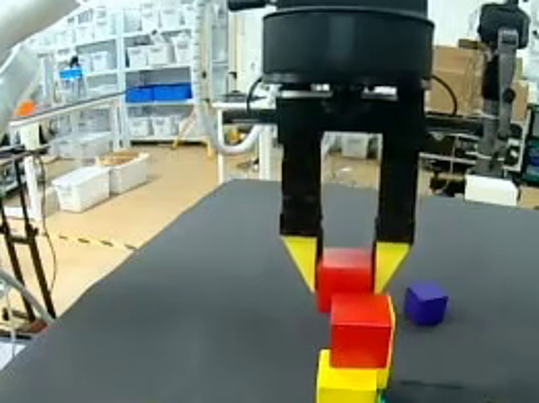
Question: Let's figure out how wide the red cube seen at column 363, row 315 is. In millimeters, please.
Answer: roughly 29 millimeters

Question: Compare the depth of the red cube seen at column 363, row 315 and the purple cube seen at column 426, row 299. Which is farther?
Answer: the purple cube

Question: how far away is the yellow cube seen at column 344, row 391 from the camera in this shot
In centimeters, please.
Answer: roughly 21.1 centimeters

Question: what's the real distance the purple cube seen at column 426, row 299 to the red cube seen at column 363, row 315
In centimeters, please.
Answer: roughly 19.9 centimeters

